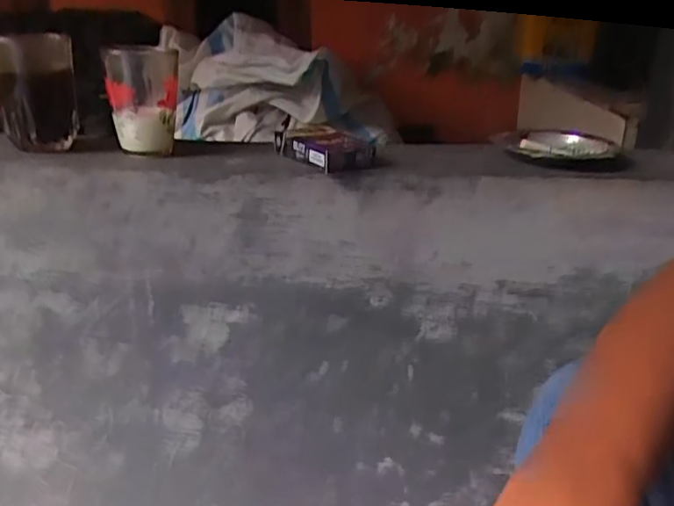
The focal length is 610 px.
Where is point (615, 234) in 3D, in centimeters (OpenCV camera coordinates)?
(24.7, -1.7, 54.0)

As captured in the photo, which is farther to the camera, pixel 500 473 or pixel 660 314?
pixel 500 473

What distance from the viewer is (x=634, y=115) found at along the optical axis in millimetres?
1387

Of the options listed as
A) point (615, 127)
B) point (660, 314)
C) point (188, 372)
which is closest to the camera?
point (660, 314)

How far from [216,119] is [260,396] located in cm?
123.9

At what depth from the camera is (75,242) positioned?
1.832 feet

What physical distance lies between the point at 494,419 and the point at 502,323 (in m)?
0.112

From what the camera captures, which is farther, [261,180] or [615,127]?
[615,127]

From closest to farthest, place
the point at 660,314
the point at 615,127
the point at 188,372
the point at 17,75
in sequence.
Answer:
the point at 660,314 < the point at 17,75 < the point at 188,372 < the point at 615,127

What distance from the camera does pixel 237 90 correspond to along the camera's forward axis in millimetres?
1850

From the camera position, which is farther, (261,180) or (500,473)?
(500,473)

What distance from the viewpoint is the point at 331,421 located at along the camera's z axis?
2.076 feet

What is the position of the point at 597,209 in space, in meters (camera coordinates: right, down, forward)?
(0.227, -0.038, 0.531)

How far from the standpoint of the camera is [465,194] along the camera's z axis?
0.533 meters

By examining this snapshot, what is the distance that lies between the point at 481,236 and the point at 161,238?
0.289 m

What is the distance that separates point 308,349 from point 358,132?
3.750 feet

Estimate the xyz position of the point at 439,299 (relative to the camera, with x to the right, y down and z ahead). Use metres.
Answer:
(0.096, 0.044, 0.573)

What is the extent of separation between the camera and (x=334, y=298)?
1.887 feet

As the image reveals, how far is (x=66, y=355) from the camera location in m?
0.603

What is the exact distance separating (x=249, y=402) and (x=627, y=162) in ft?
1.404

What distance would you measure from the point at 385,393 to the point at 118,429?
0.283m

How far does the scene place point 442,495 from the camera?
664mm

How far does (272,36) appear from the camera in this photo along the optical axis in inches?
71.76
